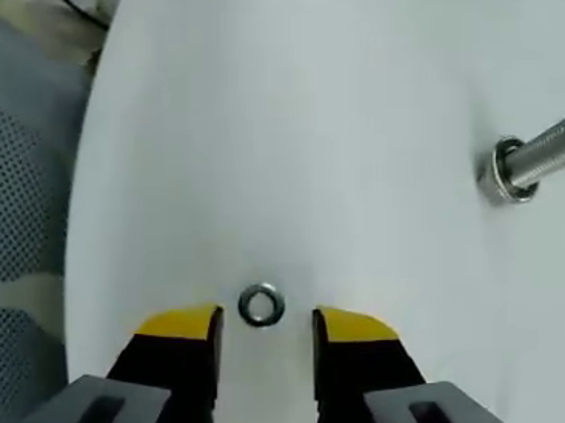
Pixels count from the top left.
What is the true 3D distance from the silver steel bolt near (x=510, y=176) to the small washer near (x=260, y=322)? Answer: 13.7 cm
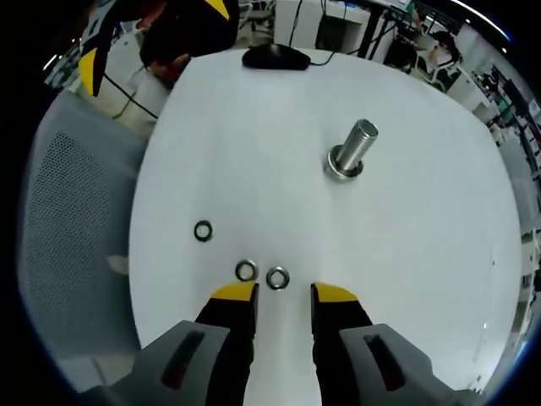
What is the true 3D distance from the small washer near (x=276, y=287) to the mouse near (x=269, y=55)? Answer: 31.2 cm
